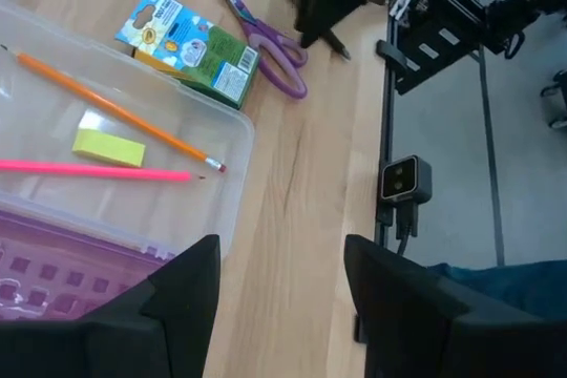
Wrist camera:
(1) Gripper-to-orange pencil seen at [27, 61] alignment offset, please. Report lengths in millimetres. Use a full sentence.
Solution: The end effector points straight at the orange pencil seen at [27, 61] after shifting 179 mm to the left and 61 mm up.
(2) Gripper-to-yellow eraser seen at [100, 146] alignment offset, please. Report lengths in millimetres. Use a full sentence.
Solution: The end effector points straight at the yellow eraser seen at [100, 146] after shifting 125 mm to the left and 1 mm up.
(3) 100 mm forward along the gripper axis — would that still leave it short of the yellow eraser seen at [100, 146]? Yes or no?
Solution: Yes
